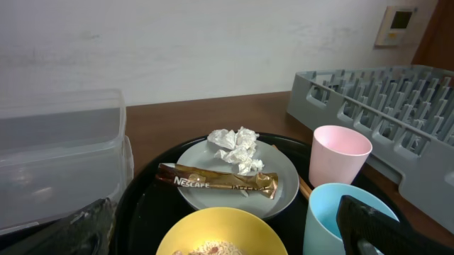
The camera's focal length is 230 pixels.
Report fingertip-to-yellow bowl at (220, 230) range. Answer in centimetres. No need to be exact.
About 18 cm.
